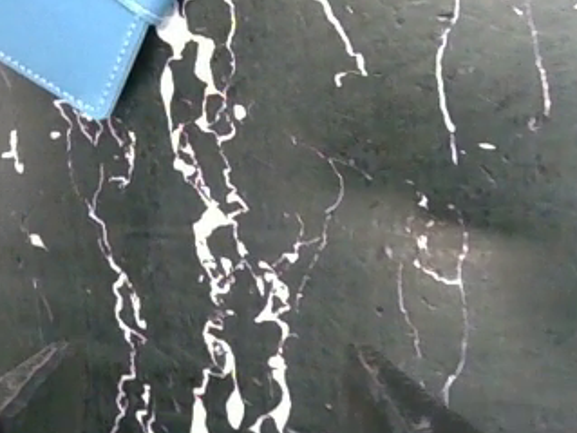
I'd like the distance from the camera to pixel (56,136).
I'd say 11.2 inches.

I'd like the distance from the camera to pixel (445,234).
I'd say 9.9 inches.

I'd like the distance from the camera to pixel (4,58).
I'd say 10.4 inches.

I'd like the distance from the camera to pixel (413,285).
I'd say 10.2 inches.

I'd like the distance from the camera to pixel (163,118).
I'd say 10.6 inches.

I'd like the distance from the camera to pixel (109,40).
I'd say 9.9 inches.

